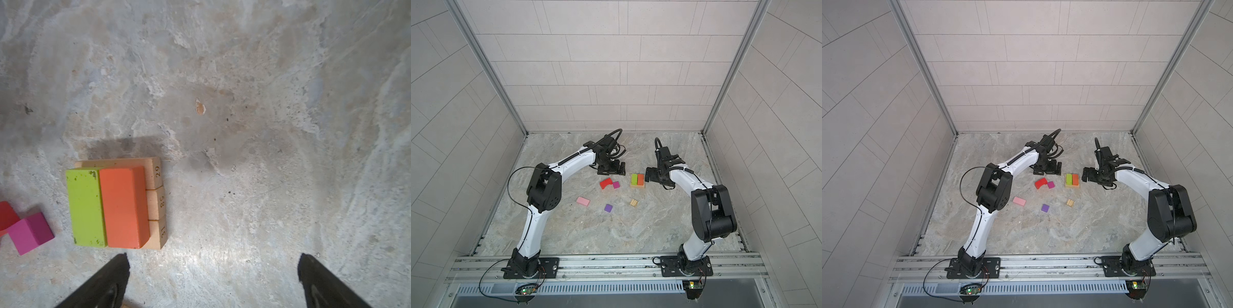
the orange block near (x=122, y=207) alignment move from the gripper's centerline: 6.8 cm left, then 0.0 cm up
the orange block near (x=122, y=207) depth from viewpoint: 13.5 cm
